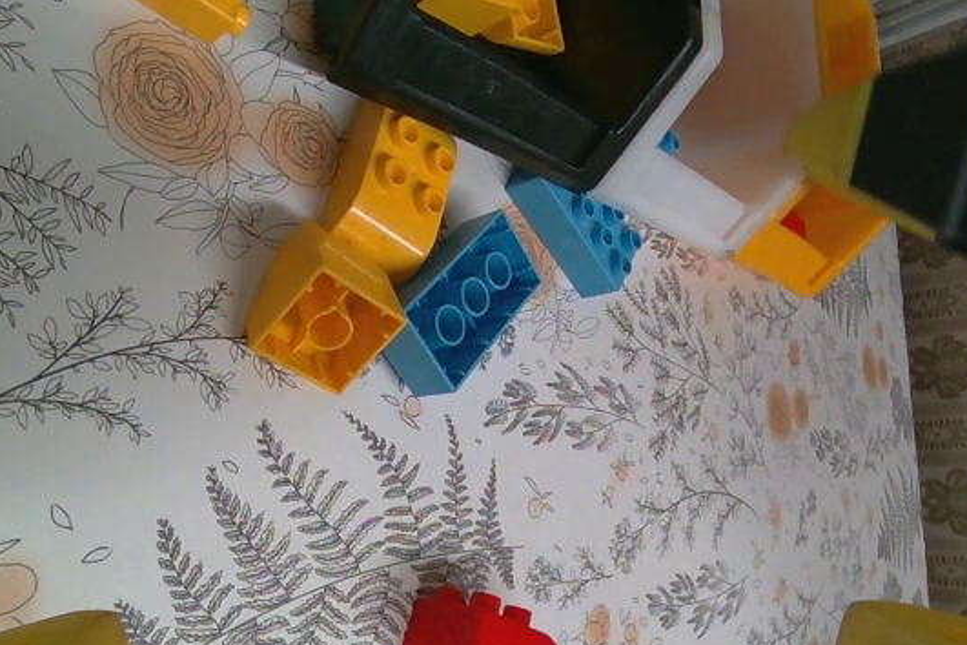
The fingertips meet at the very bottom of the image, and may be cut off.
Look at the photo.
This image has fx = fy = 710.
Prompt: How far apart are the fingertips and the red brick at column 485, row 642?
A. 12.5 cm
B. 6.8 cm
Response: A.

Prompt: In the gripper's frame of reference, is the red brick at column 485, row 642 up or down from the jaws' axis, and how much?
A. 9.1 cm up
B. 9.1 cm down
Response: B.

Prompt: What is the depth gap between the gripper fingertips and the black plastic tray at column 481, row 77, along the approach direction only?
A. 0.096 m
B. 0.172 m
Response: B.

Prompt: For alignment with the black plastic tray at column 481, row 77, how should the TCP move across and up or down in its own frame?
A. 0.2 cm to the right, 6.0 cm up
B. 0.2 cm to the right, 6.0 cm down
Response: A.

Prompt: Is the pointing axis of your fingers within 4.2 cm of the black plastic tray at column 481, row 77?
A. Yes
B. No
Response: B.

